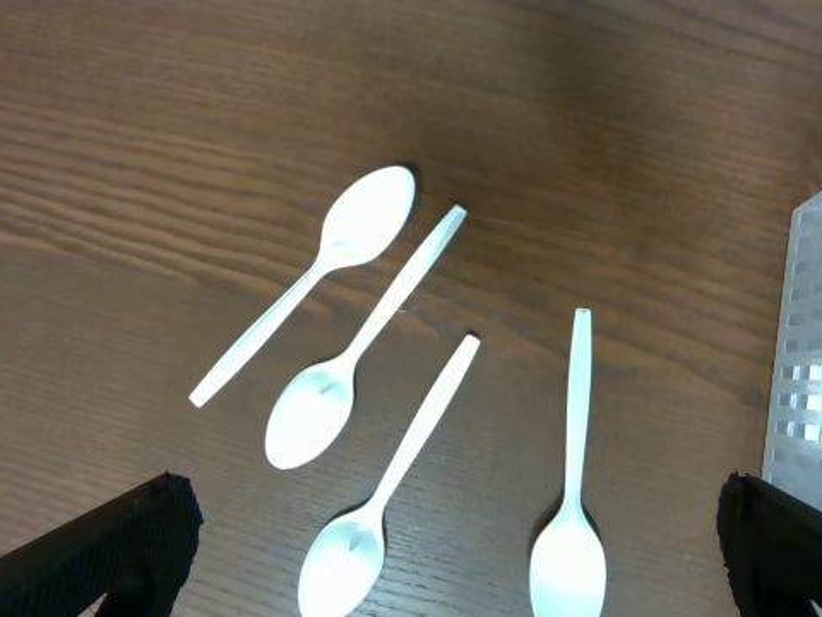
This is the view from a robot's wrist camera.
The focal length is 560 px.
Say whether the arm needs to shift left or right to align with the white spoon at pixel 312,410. Left
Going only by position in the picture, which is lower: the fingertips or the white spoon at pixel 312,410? The fingertips
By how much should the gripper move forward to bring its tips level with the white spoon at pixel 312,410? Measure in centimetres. 16.9 cm
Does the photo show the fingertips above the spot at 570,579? Yes
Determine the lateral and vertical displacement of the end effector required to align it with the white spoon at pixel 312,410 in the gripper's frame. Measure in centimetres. Left 7.3 cm, down 10.5 cm
